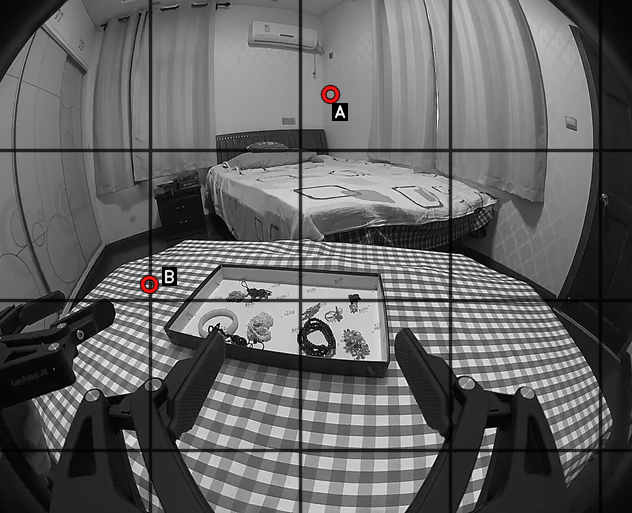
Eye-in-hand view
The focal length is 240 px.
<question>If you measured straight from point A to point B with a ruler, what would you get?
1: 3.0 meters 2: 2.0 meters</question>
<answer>1</answer>
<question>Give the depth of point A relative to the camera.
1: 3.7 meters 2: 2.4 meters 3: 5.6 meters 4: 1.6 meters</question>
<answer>2</answer>
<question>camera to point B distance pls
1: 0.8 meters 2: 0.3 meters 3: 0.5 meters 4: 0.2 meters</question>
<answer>3</answer>
